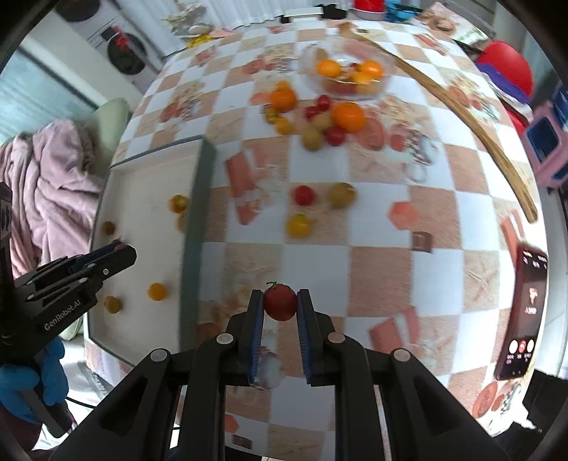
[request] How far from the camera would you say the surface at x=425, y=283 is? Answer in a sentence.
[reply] The distance from the camera to the surface at x=425, y=283 is 17.3 cm.
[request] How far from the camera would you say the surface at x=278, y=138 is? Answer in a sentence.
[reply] The distance from the camera to the surface at x=278, y=138 is 24.4 cm.
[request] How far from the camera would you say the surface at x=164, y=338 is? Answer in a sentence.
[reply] The distance from the camera to the surface at x=164, y=338 is 22.5 cm.
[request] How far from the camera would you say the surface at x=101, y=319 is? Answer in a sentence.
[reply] The distance from the camera to the surface at x=101, y=319 is 25.5 cm.
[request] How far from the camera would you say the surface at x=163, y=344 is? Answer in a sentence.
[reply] The distance from the camera to the surface at x=163, y=344 is 22.4 cm.
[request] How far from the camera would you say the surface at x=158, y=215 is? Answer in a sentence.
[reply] The distance from the camera to the surface at x=158, y=215 is 26.0 cm.
